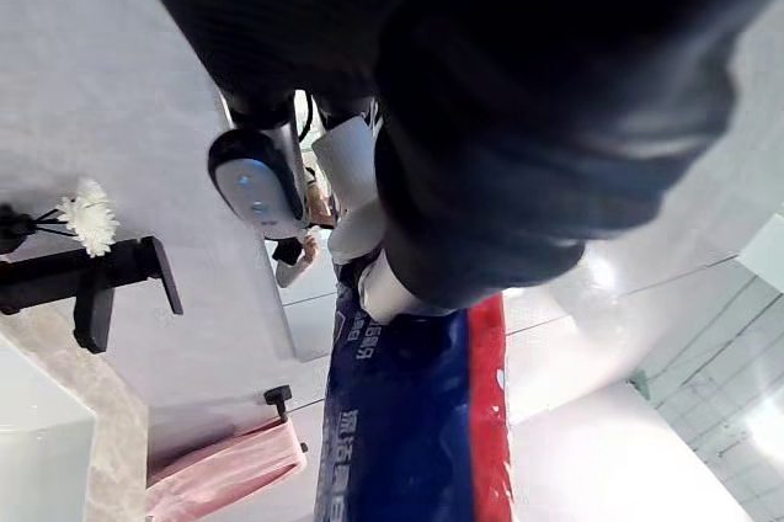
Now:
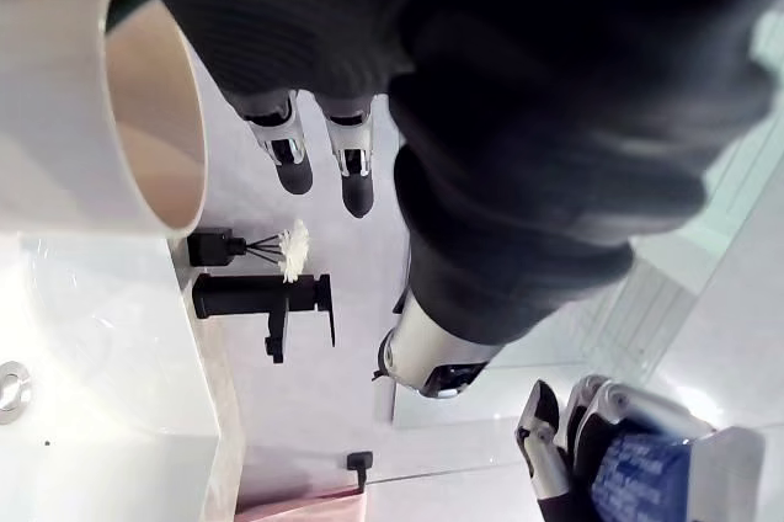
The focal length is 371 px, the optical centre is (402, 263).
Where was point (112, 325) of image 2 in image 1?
out of view
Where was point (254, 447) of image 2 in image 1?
[158, 408]
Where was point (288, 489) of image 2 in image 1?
[214, 432]
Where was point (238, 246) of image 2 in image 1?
[22, 225]
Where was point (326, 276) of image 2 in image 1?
[148, 239]
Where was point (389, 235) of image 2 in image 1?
hidden
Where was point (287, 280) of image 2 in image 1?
[94, 253]
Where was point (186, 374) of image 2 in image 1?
[11, 376]
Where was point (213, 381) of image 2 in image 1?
[61, 369]
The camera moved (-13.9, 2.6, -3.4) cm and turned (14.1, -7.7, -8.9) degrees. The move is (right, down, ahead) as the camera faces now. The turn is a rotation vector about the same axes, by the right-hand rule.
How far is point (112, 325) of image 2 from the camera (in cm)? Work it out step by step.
In image 1: out of view, so can't triangulate
Estimated depth ≈ 40.5 cm
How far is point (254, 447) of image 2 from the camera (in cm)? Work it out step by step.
In image 1: (158, 408)
Lens distortion: small
With the camera's turn undone = (158, 408) rotated by (-14.1, 7.7, 8.9) degrees = (174, 468)
Parallax in x = 174 − 254 = -80 px
Pixels from centre = 174 − 402 = -228 px
Depth = (focal length × move right − pixels from centre × move ahead) ÷ parallax = (371 × (-13.9) − (-228) × (-3.4)) ÷ (-80) = (-5156.9 − 775.2) ÷ (-80) = -5932.1 ÷ (-80) = 74.2 cm
